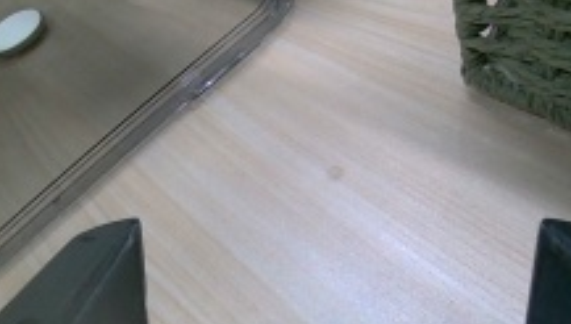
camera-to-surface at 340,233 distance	17.1 centimeters
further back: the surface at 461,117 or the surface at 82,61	the surface at 82,61
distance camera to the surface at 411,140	18.5 centimeters
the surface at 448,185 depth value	17.0 centimeters
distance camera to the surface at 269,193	19.2 centimeters
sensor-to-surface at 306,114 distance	21.0 centimeters
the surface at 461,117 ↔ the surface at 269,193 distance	6.7 centimeters
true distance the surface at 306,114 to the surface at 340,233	5.6 centimeters
